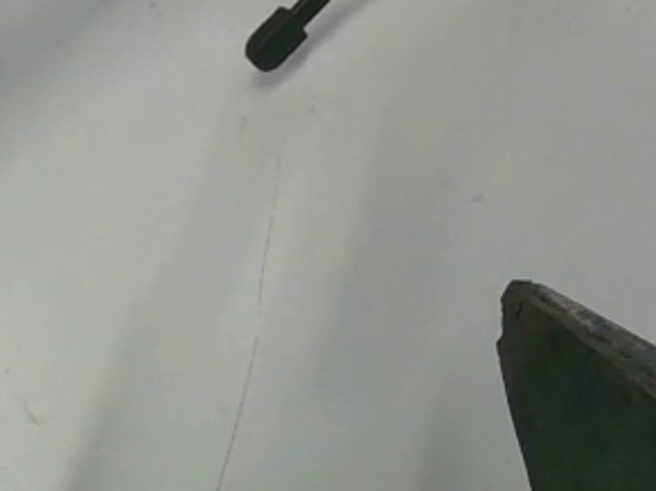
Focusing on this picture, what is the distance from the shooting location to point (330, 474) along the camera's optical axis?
10.68 inches

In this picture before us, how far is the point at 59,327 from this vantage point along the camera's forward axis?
31.3cm

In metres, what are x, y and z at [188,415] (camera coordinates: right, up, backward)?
(-0.042, -0.050, -0.288)

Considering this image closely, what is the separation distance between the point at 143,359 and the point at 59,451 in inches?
1.47

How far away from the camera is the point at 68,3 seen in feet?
1.346

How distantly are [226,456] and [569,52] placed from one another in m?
0.182

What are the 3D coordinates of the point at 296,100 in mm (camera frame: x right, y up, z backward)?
(-13, 53, -354)

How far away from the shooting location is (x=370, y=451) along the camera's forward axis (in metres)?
0.274

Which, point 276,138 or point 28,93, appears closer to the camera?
point 276,138

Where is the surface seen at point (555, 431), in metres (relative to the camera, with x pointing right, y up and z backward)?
(0.029, -0.024, -0.133)

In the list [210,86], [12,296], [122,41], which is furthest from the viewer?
[122,41]

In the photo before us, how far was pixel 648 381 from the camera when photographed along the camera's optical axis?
108 millimetres

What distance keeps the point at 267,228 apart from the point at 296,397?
6.3 cm

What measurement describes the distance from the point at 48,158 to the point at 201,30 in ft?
0.267

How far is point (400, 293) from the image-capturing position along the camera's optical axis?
0.985ft

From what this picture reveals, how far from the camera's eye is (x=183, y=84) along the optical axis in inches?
14.49

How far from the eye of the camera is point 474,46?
0.355m

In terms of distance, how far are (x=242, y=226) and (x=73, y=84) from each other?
10.8 cm

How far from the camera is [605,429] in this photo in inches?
4.56

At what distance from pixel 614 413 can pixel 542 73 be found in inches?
9.63

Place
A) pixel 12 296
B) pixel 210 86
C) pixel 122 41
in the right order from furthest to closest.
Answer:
1. pixel 122 41
2. pixel 210 86
3. pixel 12 296
